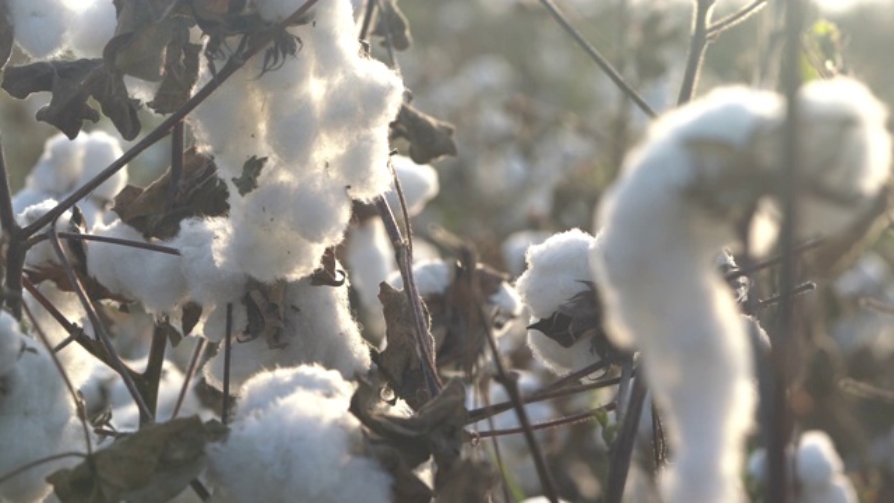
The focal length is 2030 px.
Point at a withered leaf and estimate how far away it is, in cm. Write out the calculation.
Pixel: (401, 348)
Edges: (390, 285), (414, 408)
Apparent size = sqrt((414 - 390)**2 + (408 - 285)**2) = 125 px
Physical size ~ 5.5 cm
Depth = focal length * physical size / apparent size = 2030 * 5.5 / 125 = 89.3 cm
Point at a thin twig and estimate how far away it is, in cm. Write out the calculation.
Pixel: (98, 324)
Edges: (50, 222), (148, 417)
Apparent size = sqrt((148 - 50)**2 + (417 - 222)**2) = 218 px
Physical size ~ 9.1 cm
Depth = focal length * physical size / apparent size = 2030 * 9.1 / 218 = 84.7 cm
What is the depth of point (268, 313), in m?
0.874
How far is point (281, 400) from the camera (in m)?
0.774
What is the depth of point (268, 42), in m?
0.818
